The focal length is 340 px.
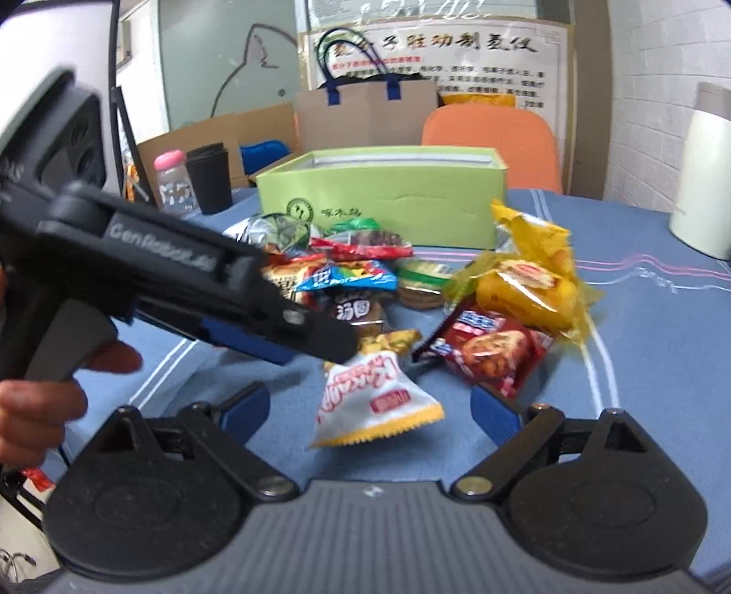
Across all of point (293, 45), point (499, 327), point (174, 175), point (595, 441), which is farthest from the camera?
point (293, 45)

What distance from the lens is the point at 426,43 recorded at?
890mm

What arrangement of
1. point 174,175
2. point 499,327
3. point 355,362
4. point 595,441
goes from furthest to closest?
1. point 174,175
2. point 499,327
3. point 355,362
4. point 595,441

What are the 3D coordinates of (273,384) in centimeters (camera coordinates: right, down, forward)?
(-6.9, 5.3, 21.5)

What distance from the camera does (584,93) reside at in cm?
81.9

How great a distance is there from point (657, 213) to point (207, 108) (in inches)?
67.19

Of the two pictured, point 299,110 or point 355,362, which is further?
point 299,110

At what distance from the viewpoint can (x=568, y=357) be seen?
0.206 meters

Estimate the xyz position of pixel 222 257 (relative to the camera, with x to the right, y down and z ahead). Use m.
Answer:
(-0.043, -0.013, 0.088)

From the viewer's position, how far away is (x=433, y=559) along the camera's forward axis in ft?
0.127

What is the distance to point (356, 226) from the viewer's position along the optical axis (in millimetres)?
335

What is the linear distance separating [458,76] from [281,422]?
1165 millimetres

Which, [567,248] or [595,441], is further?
[567,248]

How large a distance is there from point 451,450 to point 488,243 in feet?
0.804

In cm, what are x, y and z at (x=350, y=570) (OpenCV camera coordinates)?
(-0.4, 3.7, 3.7)

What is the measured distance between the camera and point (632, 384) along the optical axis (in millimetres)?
176

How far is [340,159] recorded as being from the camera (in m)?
0.485

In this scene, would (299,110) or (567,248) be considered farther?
(299,110)

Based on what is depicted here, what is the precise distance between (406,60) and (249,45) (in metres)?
0.691

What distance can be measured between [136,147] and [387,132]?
705 mm

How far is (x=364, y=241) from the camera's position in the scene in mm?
267

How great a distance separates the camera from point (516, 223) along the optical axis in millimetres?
245

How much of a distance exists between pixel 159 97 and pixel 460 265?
1.853m
